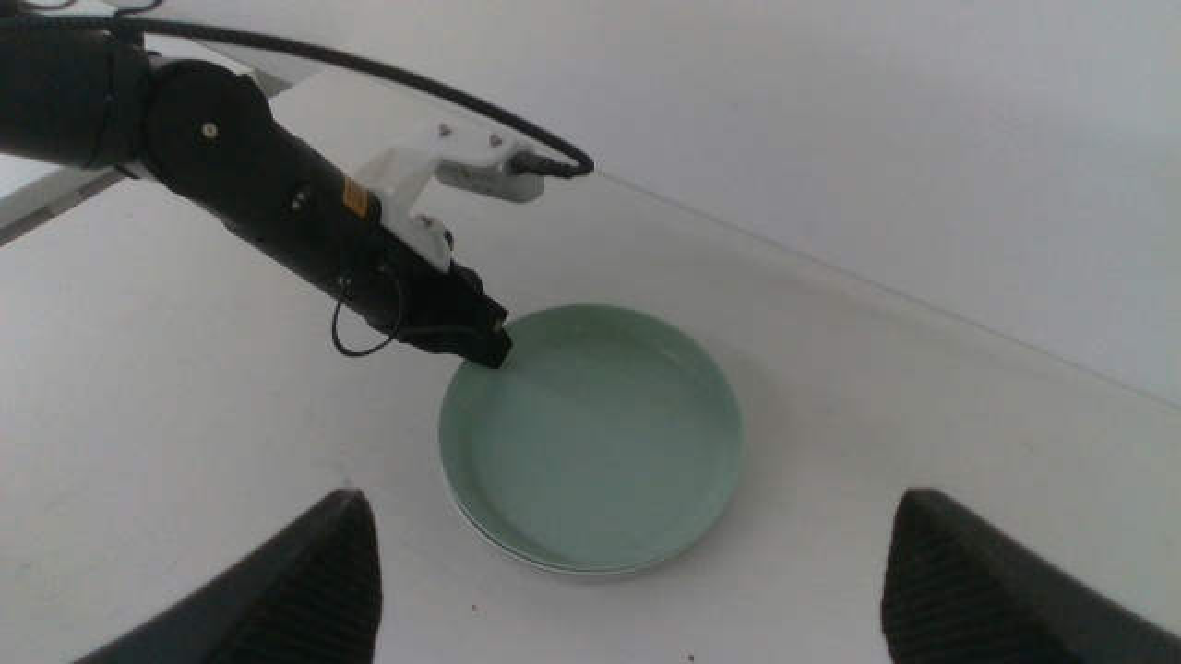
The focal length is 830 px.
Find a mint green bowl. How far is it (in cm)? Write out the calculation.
Position in the image: (593, 432)
Endpoints: (440, 439), (740, 439)
Span in the image = 740 - 440 = 300 px
Real span ~ 19.2 cm
Distance from the camera = focal length * real span / span in the image = 830 * 19.2 / 300 = 53.1 cm
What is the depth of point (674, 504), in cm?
51.5
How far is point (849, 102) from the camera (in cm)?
56.7
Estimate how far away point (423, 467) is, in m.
0.530
